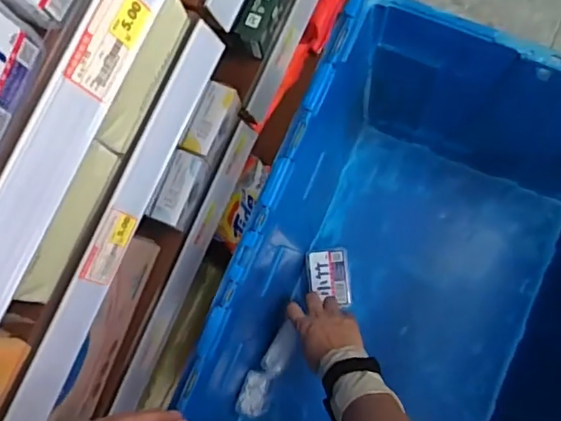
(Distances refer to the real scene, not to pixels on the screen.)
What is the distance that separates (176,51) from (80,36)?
0.596 feet

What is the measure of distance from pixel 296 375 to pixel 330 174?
292mm

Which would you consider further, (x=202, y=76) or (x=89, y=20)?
(x=202, y=76)

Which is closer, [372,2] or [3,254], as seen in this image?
[3,254]

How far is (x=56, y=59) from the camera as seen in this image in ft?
1.12

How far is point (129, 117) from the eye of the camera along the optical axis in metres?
0.50

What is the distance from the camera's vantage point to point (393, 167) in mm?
828

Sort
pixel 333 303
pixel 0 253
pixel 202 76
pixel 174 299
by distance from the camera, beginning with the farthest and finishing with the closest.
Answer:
pixel 174 299
pixel 333 303
pixel 202 76
pixel 0 253

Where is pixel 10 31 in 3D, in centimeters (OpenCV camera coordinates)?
(-14.7, -9.7, 31.0)

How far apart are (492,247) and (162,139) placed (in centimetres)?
49.9

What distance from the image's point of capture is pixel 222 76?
78.6cm

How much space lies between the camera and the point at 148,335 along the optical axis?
77.5 cm

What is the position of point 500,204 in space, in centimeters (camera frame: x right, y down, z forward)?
(31.7, -0.8, 79.7)

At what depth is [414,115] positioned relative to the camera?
755mm

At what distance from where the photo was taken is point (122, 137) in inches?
19.57

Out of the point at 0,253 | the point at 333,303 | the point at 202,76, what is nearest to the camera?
the point at 0,253

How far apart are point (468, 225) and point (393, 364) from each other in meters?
0.23

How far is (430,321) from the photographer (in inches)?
30.03

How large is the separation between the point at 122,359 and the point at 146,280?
11.5cm

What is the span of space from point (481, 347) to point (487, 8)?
3.001 feet

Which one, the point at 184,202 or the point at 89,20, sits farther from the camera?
the point at 184,202

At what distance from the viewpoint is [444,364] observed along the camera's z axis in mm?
745

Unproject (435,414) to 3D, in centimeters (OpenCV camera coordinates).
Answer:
(20.8, 27.4, 72.6)
